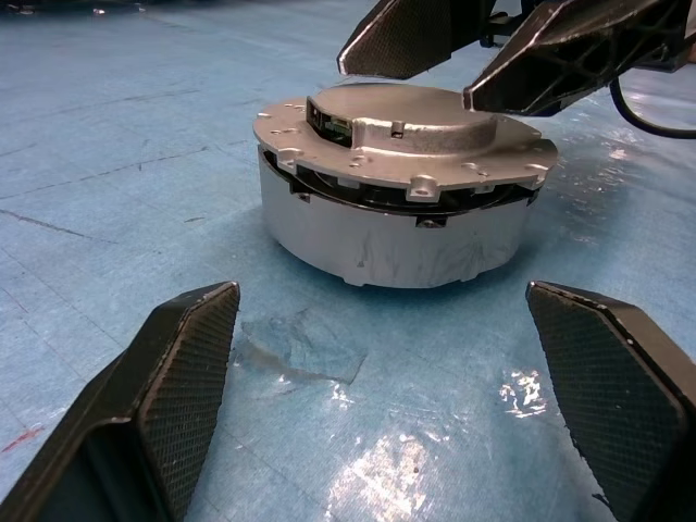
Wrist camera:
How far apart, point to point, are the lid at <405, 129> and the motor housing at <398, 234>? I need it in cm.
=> ~2.8 centimeters
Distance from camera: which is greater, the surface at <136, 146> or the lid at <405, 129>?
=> the surface at <136, 146>
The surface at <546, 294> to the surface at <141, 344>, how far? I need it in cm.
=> ~8.1 centimeters
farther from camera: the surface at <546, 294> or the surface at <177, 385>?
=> the surface at <546, 294>
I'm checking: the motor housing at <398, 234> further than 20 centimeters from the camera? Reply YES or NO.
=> NO
